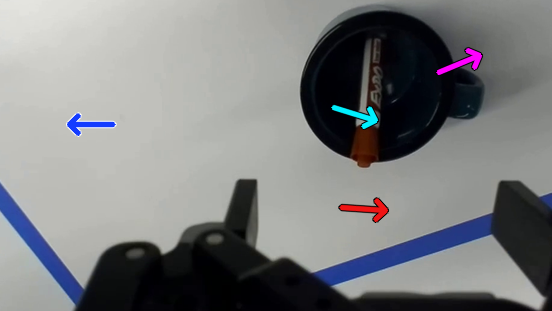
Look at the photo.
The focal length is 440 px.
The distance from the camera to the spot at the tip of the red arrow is 17.0 in.
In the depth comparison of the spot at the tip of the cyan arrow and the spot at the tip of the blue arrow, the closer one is the spot at the tip of the cyan arrow.
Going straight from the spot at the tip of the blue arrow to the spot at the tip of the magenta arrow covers 15.0 in.
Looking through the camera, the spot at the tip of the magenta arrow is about 14.2 in away.
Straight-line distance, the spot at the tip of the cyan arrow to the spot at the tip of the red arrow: 6.0 in.
